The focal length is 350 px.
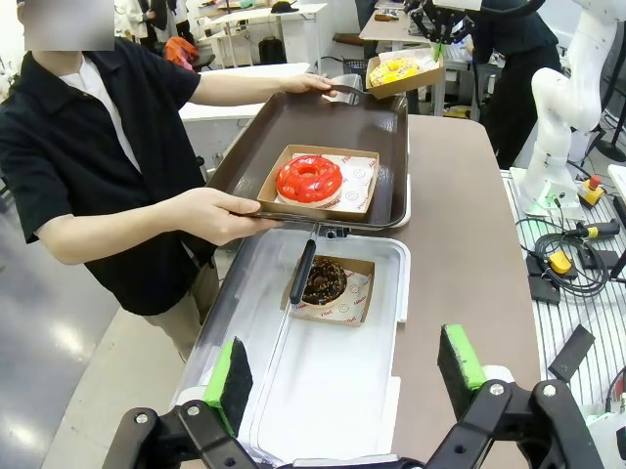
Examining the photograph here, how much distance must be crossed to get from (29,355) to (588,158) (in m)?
3.971

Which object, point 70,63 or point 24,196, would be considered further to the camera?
point 70,63

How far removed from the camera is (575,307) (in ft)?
2.249

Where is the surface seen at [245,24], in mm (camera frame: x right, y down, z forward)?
(-683, -2202, 3167)

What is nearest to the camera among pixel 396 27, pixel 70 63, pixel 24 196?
pixel 24 196

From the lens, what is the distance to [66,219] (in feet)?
1.394

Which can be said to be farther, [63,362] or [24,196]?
[63,362]

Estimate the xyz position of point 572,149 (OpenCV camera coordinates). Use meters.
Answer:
(1.711, -0.583, 1.845)

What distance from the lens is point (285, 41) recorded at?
3.231m

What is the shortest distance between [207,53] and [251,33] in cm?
67.7

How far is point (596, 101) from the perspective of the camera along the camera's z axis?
60.6cm

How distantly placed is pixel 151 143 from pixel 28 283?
2223 mm

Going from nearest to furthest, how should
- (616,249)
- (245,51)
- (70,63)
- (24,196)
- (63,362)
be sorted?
(24,196)
(70,63)
(616,249)
(63,362)
(245,51)

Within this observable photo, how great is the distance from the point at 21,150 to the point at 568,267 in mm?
1141

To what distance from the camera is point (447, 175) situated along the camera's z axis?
837 millimetres

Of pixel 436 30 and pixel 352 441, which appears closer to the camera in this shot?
pixel 352 441

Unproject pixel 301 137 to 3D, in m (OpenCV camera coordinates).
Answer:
(-0.019, -0.182, 0.621)

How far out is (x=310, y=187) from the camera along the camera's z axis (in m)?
0.443

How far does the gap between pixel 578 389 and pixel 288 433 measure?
606mm

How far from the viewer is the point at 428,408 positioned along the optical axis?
466 millimetres

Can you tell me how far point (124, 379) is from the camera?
1.441 metres

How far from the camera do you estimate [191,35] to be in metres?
3.908

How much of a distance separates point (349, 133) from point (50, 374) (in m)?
1.932
